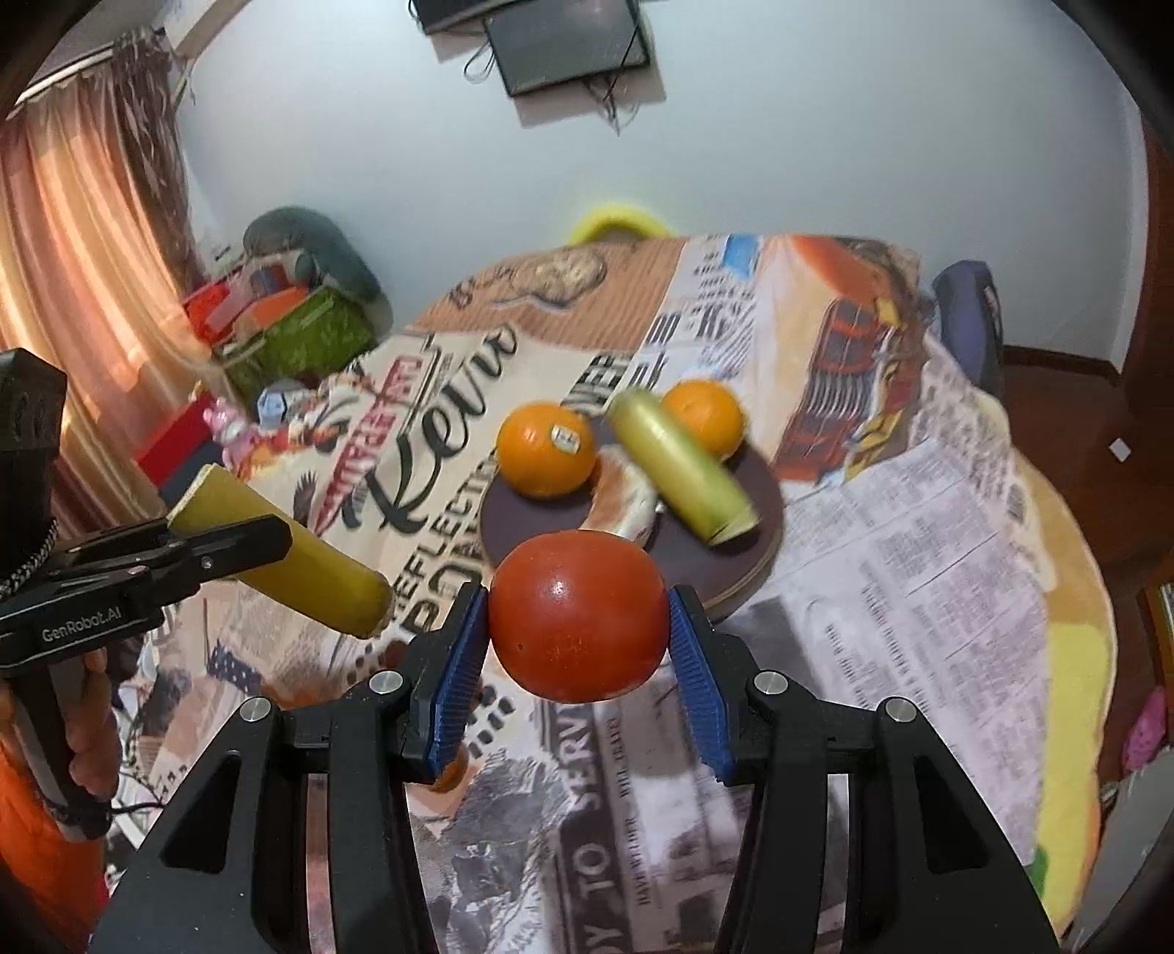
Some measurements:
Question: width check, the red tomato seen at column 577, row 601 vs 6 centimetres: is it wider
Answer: no

